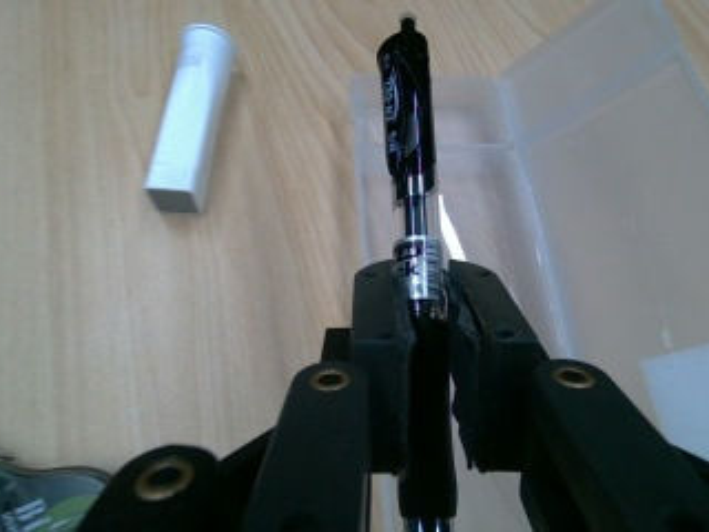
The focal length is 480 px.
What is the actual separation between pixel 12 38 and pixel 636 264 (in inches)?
12.39

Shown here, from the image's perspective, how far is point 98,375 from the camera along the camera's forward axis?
0.18 m

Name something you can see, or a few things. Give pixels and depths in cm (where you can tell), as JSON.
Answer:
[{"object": "black pen", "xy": [406, 134], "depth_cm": 9.5}, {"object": "clear plastic case", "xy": [623, 222]}]

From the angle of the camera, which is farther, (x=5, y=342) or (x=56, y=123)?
(x=56, y=123)

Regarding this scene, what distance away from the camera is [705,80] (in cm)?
27.2

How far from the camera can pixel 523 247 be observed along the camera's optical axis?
0.21 m

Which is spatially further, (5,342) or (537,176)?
(537,176)

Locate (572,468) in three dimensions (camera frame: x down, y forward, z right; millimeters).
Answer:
(24, 55, 26)

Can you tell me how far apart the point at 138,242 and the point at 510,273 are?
0.16 m

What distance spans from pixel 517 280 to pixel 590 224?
47mm

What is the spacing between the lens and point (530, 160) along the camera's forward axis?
0.776ft

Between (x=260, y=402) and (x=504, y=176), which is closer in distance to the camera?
(x=260, y=402)

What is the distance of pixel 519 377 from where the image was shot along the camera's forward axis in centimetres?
7.2

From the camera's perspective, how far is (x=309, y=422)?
6.1 centimetres

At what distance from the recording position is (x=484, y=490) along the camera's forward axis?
0.17m

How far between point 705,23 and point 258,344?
13.37 inches

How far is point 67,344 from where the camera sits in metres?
0.18

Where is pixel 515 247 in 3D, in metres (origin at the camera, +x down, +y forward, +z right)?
(-0.009, 0.214, 0.073)
